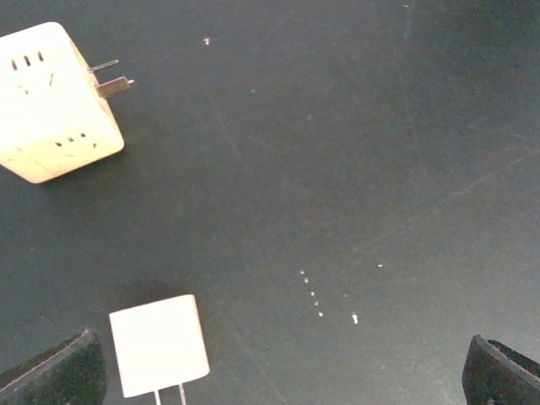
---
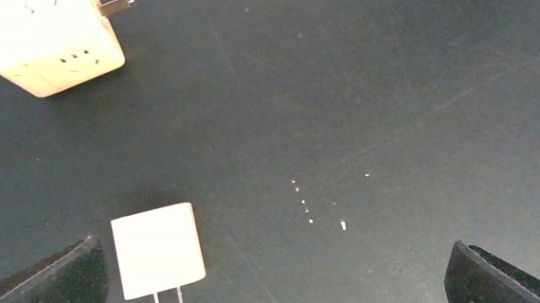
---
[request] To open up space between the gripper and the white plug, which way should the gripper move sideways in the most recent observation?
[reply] right
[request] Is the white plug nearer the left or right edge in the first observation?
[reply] left
